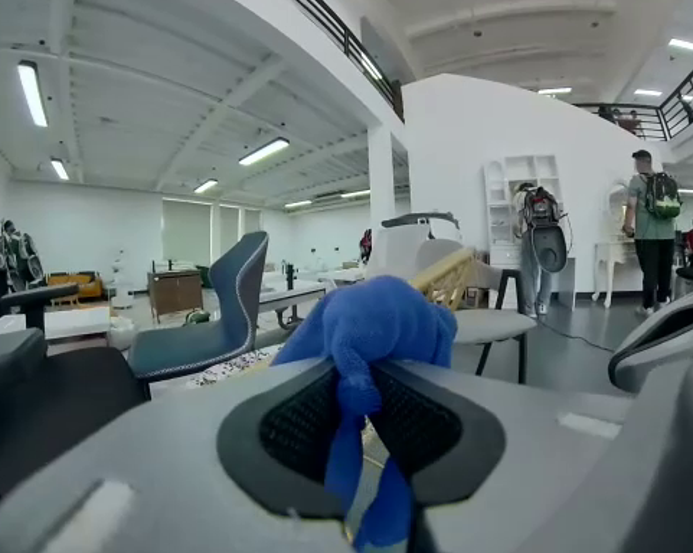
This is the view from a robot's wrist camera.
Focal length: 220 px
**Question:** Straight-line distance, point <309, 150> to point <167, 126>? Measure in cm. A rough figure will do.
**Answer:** Approx. 237 centimetres

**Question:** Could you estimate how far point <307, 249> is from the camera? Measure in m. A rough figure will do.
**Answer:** Approx. 5.90 metres

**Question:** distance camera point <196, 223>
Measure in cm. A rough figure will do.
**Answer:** Approx. 463 centimetres

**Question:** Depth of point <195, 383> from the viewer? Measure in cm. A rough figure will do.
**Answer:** Approx. 35 centimetres

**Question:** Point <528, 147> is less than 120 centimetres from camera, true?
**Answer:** Nope

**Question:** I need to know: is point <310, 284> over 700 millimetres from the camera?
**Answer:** Yep

